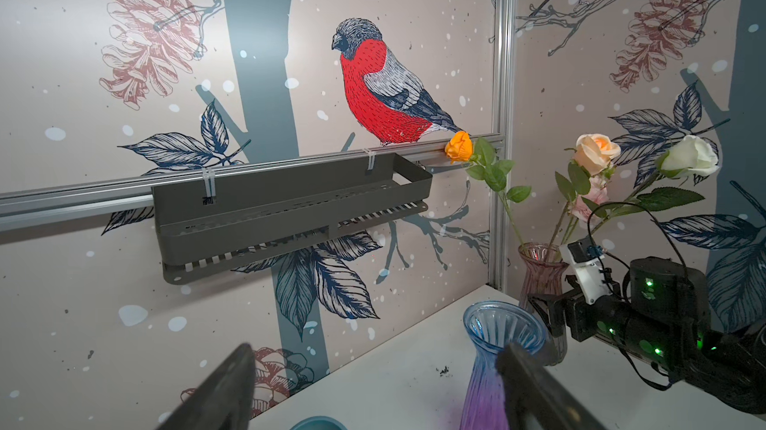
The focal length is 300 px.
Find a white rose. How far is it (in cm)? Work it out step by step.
Pixel: (690, 157)
Endpoints: (687, 135), (688, 174)
Span in the image = √((688 - 687)² + (174 - 135)²) = 39 px
Real span ≈ 5.0 cm
Distance = focal length · real span / span in the image = 300 · 5.0 / 39 = 38.5 cm
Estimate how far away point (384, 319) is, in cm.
71.9
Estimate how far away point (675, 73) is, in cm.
53.7
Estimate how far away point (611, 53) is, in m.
0.611
